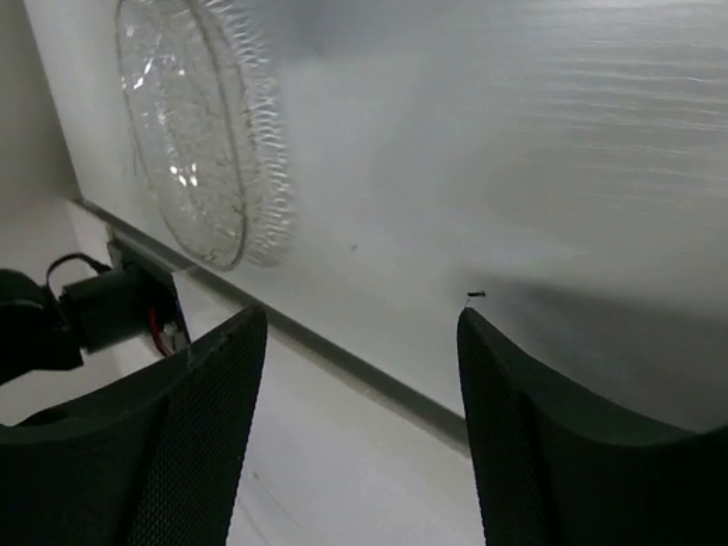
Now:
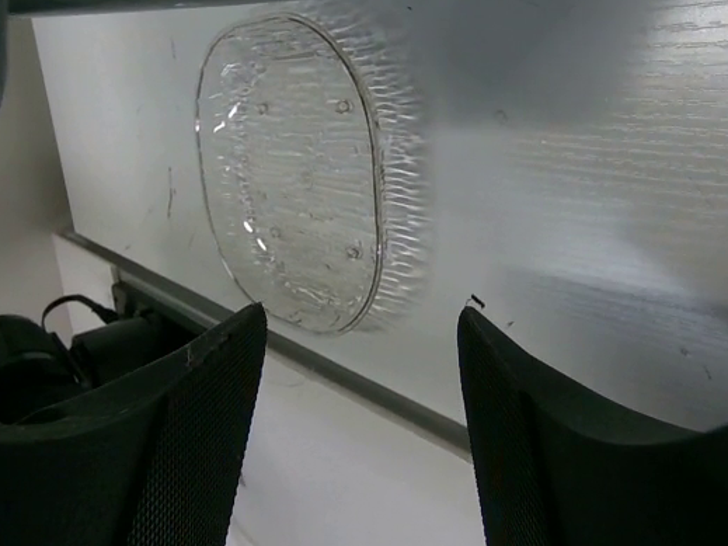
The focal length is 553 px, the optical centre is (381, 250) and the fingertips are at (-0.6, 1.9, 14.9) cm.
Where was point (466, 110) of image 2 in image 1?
[299, 48]
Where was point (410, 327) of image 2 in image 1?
[296, 260]
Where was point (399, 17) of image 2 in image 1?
out of view
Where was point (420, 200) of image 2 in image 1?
[282, 138]
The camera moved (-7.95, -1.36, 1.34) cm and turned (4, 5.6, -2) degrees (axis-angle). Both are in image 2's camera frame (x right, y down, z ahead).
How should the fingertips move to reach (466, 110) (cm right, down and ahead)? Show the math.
Same point in image 1: (299, 48)
Lens distortion: small
With the camera's turn undone = (299, 48) rotated by (-4, -5.6, 2) degrees = (252, 84)
Disparity in x = 252 - 466 = -214 px
Pixels from centre = 252 - 381 = -129 px
Depth = (focal length × move right - pixels from centre × move ahead) / disparity = (553 × (-7.95) - (-129) × 1.34) / (-214) = (-4396.35 - (-172.86)) / (-214) = -4223.49 / (-214) = 19.7 cm
Right of the camera = (x - centre x) × depth / focal length = (466 - 381) × 19.7 / 553 = 3.0 cm
Down from the camera = (y - centre y) × depth / focal length = (110 - 250) × 19.7 / 553 = -5.0 cm
Offset = (right, down, depth) - fingertips = (3.0, -5.0, 19.7) - (-0.6, 1.9, 14.9) = (3.6, -6.9, 4.8) cm
Between the fingers? no
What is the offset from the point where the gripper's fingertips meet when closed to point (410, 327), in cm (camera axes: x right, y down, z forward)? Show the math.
Same point in image 1: (296, 260)
Lens distortion: small
With the camera's turn undone = (296, 260) rotated by (-4, -5.6, 2) degrees = (238, 295)
Disparity in x = 238 - 410 = -172 px
Pixels from centre = 238 - 381 = -143 px
Depth = (focal length × move right - pixels from centre × move ahead) / disparity = (553 × (-7.95) - (-143) × 1.34) / (-172) = (-4396.35 - (-191.62)) / (-172) = -4204.73 / (-172) = 24.4 cm
Right of the camera = (x - centre x) × depth / focal length = (410 - 381) × 24.4 / 553 = 1.3 cm
Down from the camera = (y - centre y) × depth / focal length = (327 - 250) × 24.4 / 553 = 3.4 cm
Offset = (right, down, depth) - fingertips = (1.3, 3.4, 24.4) - (-0.6, 1.9, 14.9) = (1.9, 1.5, 9.5) cm
Between the fingers? no
